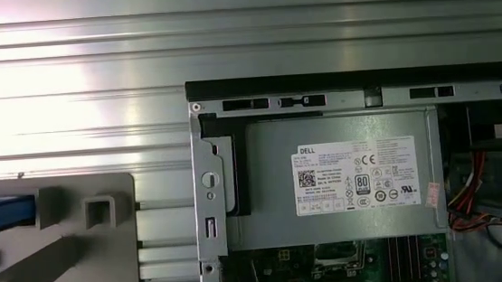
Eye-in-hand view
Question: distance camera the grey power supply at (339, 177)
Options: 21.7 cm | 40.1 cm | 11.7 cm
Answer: 21.7 cm

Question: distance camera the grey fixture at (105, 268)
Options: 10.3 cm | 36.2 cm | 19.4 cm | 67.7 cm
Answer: 36.2 cm

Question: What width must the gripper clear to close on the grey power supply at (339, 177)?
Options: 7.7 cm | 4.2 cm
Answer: 7.7 cm

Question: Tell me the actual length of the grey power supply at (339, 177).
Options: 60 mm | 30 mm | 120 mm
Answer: 120 mm

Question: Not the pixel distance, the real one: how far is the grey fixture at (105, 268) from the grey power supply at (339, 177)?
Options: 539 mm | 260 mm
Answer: 260 mm

